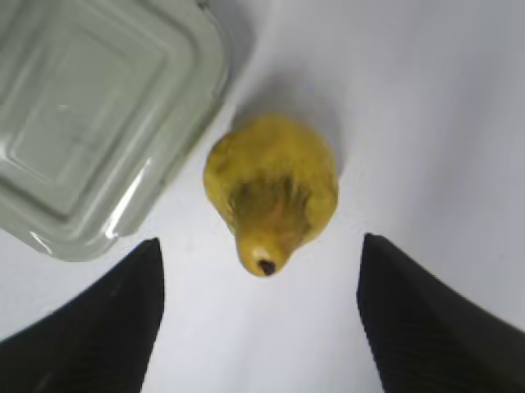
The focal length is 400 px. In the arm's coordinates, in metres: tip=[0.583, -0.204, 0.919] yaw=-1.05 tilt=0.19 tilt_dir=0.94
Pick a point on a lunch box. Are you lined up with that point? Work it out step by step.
Lunch box: pixel (90, 123)
Going straight down, the gripper lands at: (266, 216)
Gap right in the picture: about -0.082 m
Gap up in the picture: about 0.034 m
Picture right, in the arm's axes = (cos(yaw), sin(yaw)) = (cos(-1.05), sin(-1.05)) = (0.498, -0.867)
Picture up, in the arm's axes = (-sin(yaw), cos(yaw)) = (0.867, 0.498)
Move = gap right * picture right + gap up * picture up = -0.082 * (0.498, -0.867) + 0.034 * (0.867, 0.498) = (-0.011, 0.088) m
Target = tip + move = (0.583, -0.204) + (-0.011, 0.088) = (0.572, -0.116) m
Length of the move = sqrt((-0.011)^2 + 0.088^2) = 0.089 m
Lined up (within 0.02 m)? 0.089 >= 0.02, so no
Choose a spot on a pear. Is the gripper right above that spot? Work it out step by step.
Pear: pixel (276, 185)
Going straight down, the gripper lands at: (266, 216)
Gap right in the picture: about 0.003 m
Gap up in the picture: about 0.009 m
Picture right, in the arm's axes = (cos(yaw), sin(yaw)) = (cos(-1.05), sin(-1.05)) = (0.498, -0.867)
Picture up, in the arm's axes = (-sin(yaw), cos(yaw)) = (0.867, 0.498)
Move = gap right * picture right + gap up * picture up = 0.003 * (0.498, -0.867) + 0.009 * (0.867, 0.498) = (0.009, 0.002) m
Target = tip + move = (0.583, -0.204) + (0.009, 0.002) = (0.592, -0.202) m
Length of the move = sqrt(0.009^2 + 0.002^2) = 0.009 m
Lined up (within 0.02 m)? 0.009 < 0.02, so yes
